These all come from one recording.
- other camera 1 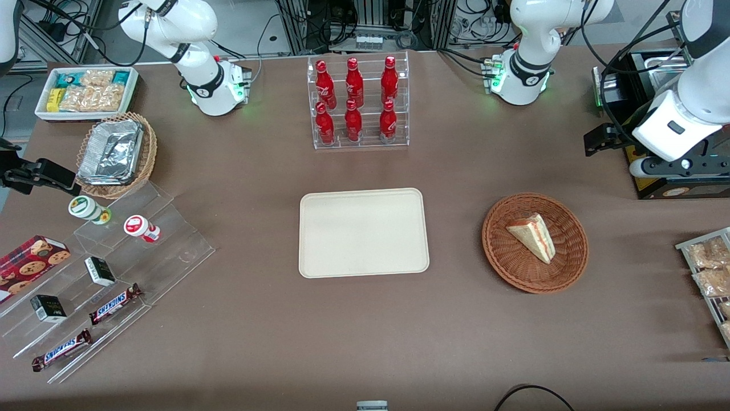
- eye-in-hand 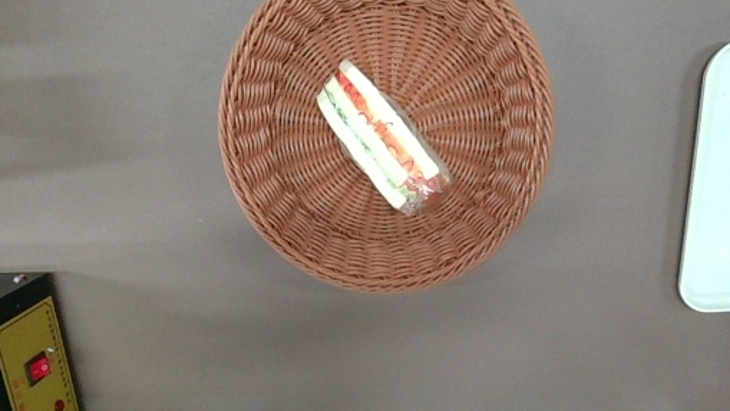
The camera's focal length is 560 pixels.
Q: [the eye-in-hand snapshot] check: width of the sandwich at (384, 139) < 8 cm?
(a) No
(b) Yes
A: (b) Yes
